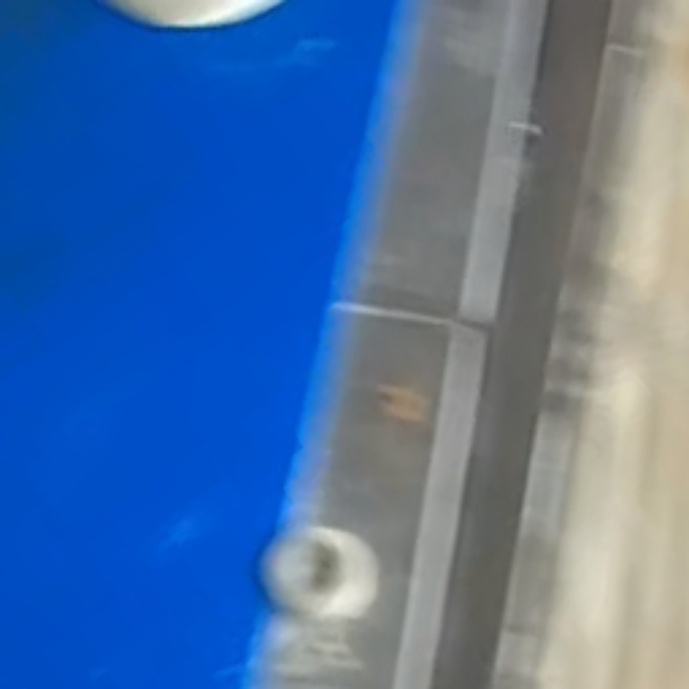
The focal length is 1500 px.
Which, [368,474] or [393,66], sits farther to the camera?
[393,66]

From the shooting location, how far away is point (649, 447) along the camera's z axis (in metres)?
0.546

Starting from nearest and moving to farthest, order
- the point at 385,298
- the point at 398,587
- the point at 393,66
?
the point at 398,587
the point at 385,298
the point at 393,66

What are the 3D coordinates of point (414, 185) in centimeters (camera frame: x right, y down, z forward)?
(2.9, -6.6, 61.9)

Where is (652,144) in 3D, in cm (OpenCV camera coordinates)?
(13.0, -8.4, 62.8)

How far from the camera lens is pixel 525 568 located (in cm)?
53.1

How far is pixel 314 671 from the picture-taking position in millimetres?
512

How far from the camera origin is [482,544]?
0.547 meters

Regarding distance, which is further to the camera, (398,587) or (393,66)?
(393,66)

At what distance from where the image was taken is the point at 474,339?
0.587m

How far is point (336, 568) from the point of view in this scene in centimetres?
52.5

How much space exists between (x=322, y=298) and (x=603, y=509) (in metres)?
0.137

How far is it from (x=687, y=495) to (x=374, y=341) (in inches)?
5.17

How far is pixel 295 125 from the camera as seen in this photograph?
62.1cm

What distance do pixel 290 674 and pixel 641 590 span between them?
12.2 centimetres

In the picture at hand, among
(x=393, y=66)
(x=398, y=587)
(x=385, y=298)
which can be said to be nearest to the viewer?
(x=398, y=587)

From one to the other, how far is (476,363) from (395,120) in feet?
0.392

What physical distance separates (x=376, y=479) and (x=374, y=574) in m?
0.037

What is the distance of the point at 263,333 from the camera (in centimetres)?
57.8

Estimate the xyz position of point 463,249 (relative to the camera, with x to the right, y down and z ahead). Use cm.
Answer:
(4.8, -3.8, 60.7)

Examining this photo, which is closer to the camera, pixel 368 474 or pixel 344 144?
pixel 368 474

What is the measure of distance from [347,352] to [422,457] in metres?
0.052

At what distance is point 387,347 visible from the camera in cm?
58.0
